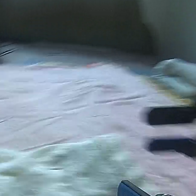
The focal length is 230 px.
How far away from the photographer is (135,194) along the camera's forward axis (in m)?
0.12

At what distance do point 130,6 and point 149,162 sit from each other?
1786 millimetres

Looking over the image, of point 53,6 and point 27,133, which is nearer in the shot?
point 27,133

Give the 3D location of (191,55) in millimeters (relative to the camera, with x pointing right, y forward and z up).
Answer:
(914, 2065, 424)

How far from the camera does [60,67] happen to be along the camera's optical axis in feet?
2.65

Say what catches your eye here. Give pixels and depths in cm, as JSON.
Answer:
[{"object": "dark rounded headboard", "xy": [45, 16], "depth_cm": 142.0}, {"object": "wrinkled pink bed sheet", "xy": [12, 107], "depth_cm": 44.0}, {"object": "cream pants", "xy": [36, 177], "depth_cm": 22.6}]

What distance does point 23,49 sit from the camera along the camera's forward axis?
1176mm

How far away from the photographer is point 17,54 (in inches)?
40.95

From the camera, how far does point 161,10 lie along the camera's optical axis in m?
2.20

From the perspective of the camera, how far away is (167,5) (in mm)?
2215

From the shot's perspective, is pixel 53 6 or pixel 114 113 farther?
pixel 53 6

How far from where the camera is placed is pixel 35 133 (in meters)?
0.37

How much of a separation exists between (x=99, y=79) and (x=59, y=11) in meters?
0.92

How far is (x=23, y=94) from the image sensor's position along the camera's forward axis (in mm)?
517

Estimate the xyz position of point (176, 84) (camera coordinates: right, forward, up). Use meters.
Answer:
(0.379, 1.060, 0.073)

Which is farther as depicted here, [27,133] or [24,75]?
[24,75]

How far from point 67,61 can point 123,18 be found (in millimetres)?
996

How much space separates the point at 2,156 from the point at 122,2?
6.049 feet
